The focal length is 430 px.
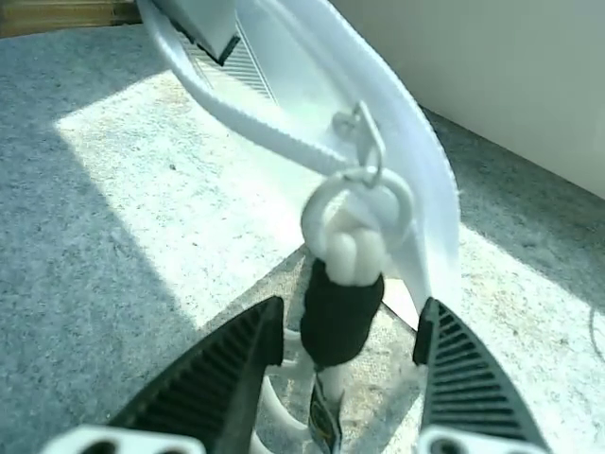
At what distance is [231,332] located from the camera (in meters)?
0.11

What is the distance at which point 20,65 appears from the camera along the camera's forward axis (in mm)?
467

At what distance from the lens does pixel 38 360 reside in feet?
0.72

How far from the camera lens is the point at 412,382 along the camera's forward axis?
239 mm

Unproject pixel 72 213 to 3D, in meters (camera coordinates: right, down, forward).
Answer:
(-0.171, -0.010, 0.304)

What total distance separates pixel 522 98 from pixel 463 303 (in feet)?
0.86

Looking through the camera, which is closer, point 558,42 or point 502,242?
point 502,242

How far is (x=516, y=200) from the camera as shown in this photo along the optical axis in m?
0.39

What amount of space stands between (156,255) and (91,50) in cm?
37.2

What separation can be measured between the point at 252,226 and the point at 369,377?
13.9cm

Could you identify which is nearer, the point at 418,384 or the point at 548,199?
the point at 418,384

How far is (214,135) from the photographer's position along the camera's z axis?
1.341ft

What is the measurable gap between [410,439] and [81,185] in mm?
288

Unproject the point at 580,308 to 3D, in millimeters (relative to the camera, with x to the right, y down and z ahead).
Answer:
(188, 57, 300)

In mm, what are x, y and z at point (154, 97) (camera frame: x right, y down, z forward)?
(-166, -136, 449)

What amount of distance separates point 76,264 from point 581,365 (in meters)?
0.32

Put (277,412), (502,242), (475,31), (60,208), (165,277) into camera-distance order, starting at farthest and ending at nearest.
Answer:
1. (475,31)
2. (502,242)
3. (60,208)
4. (165,277)
5. (277,412)

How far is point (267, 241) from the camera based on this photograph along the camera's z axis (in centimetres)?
30.8

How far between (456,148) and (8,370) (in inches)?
16.40

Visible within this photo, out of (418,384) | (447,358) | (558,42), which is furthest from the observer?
(558,42)

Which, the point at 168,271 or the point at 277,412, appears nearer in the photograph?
the point at 277,412

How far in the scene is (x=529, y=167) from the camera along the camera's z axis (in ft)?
1.45

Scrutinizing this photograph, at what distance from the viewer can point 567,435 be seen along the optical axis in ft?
0.74
